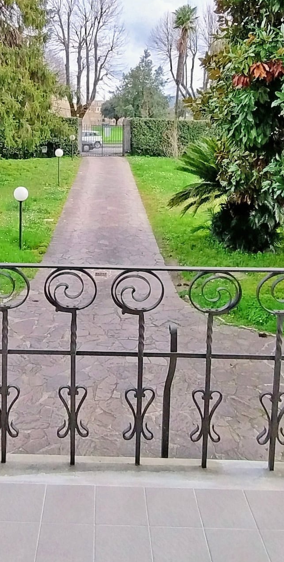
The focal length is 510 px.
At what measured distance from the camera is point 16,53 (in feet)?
34.6

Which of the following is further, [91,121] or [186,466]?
[91,121]

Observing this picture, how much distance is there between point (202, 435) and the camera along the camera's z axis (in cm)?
204

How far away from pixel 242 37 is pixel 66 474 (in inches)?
133

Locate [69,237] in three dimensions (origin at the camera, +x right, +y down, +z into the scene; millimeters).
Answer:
(-1001, -606, 6875)

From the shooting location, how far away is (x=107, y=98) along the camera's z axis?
25.6 meters

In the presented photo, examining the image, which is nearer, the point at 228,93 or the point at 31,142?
the point at 228,93

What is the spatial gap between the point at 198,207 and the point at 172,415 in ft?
12.6

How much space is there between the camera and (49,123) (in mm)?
11543

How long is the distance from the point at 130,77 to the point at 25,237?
20.2 m

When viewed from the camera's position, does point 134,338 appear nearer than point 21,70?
Yes

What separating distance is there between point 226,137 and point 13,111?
786 centimetres

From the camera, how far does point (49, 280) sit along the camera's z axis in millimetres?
1948

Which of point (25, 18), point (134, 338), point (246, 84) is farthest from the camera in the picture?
point (25, 18)

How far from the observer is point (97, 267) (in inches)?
75.3

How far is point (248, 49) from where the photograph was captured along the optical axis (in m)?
3.21

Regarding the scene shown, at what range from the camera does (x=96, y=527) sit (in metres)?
1.81

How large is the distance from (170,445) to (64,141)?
630 inches

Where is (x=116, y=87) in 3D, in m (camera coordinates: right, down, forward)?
(-1.27, -9.85, 24.52)

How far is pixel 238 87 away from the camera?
132 inches

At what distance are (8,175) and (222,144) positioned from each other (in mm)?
8706

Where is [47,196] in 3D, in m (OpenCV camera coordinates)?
(-1.86, -1.67, 9.76)

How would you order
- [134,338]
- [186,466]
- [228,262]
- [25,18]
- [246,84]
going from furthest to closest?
[25,18] > [228,262] > [134,338] > [246,84] > [186,466]
